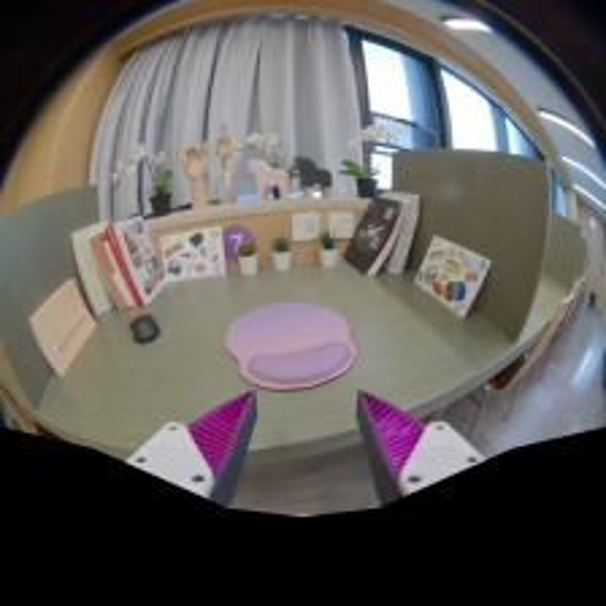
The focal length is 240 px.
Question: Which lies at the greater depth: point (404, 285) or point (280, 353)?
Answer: point (404, 285)

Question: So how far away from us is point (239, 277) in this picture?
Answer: 0.694 m

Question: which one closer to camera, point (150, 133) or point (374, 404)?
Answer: point (374, 404)

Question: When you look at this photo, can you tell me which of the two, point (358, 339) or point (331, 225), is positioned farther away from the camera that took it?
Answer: point (331, 225)

